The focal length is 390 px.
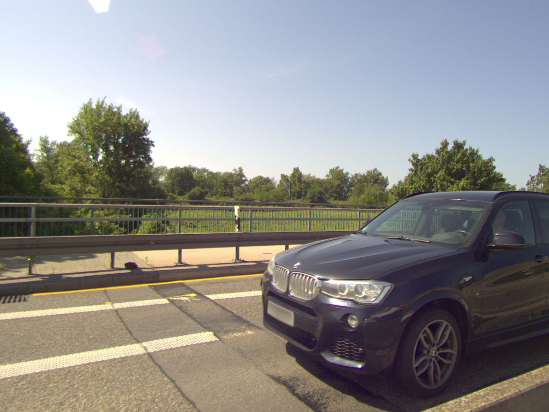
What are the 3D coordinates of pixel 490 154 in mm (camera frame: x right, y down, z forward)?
(16404, -3741, 29227)

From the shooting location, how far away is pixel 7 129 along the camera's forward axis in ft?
38.9

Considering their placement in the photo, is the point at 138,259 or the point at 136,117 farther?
the point at 136,117

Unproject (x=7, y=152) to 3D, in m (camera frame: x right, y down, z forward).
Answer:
(-7.57, -1.45, 10.97)

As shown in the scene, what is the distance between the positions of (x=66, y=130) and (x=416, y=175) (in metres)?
46.0

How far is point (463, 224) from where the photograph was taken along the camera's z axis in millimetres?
5498

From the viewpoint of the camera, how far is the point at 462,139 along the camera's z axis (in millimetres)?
28831

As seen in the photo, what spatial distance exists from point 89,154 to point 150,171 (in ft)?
27.2

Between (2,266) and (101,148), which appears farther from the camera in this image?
(101,148)

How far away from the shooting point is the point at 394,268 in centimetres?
355

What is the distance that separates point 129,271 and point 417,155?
91.6ft

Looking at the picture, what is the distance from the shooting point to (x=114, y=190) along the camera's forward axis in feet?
174

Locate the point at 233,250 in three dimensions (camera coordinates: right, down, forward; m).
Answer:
(-1.04, 1.10, 9.94)

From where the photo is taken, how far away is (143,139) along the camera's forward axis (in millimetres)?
53115

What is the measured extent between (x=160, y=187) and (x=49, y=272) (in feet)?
165

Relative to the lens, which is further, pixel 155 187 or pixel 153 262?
pixel 155 187

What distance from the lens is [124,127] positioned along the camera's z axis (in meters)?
49.5

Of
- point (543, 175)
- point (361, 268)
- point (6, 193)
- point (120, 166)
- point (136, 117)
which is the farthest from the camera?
point (136, 117)

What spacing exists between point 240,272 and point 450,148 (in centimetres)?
2532

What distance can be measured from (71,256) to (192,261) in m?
2.62

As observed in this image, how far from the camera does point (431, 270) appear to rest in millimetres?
3299

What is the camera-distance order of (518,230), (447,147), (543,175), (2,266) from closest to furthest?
1. (518,230)
2. (2,266)
3. (447,147)
4. (543,175)

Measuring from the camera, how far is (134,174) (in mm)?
53598
